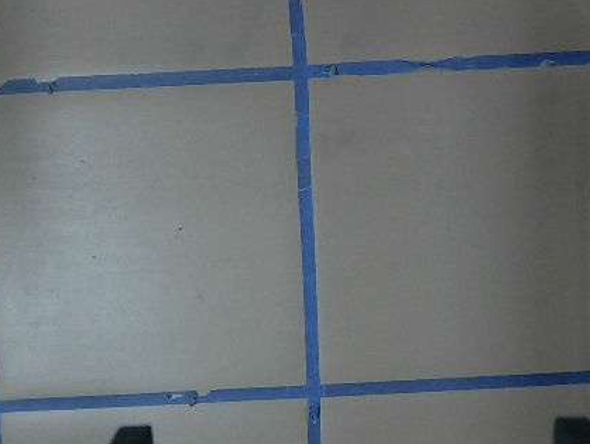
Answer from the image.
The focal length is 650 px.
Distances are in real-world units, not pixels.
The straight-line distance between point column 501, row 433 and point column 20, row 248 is 39cm.
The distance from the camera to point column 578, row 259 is 49cm.
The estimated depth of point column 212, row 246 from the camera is 49cm.
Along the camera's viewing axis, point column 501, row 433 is 51cm out.
